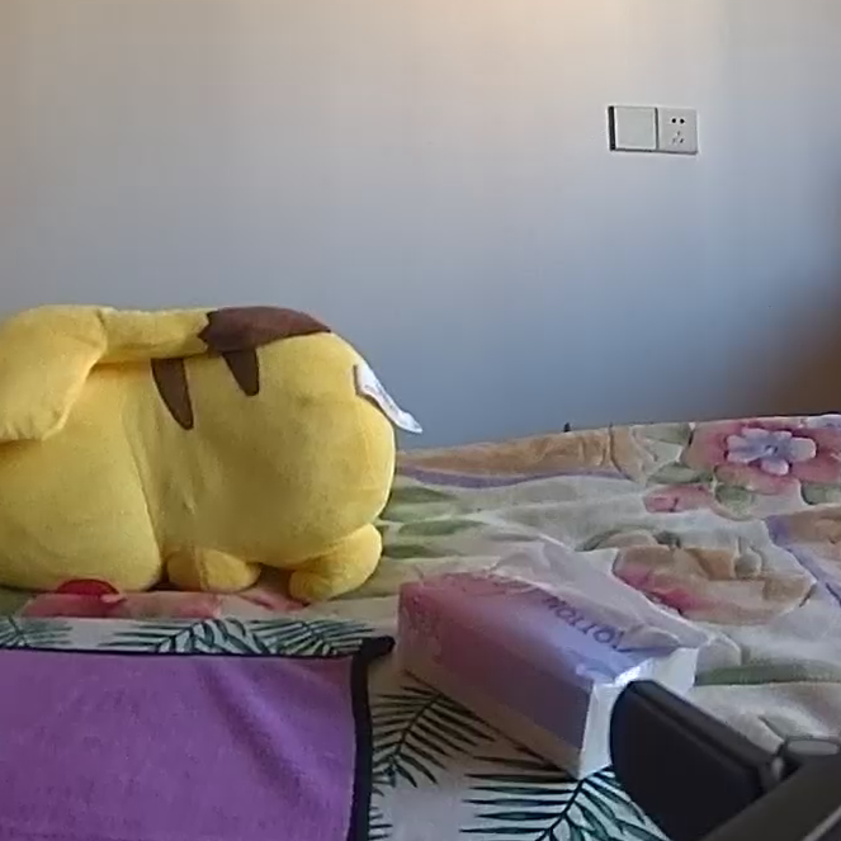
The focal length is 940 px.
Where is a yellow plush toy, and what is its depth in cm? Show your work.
Pixel: (198, 448)
Edge pixels: (91, 307), (96, 579)
Apparent size = sqrt((96 - 91)^2 + (579 - 307)^2) = 272 px
Physical size: about 20.3 cm
Depth = focal length * physical size / apparent size = 940 * 20.3 / 272 = 70.2 cm
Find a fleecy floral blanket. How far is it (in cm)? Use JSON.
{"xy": [776, 528], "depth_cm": 73.2}
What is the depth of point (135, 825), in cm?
37.7
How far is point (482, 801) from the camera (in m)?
0.395
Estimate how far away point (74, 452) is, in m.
0.661
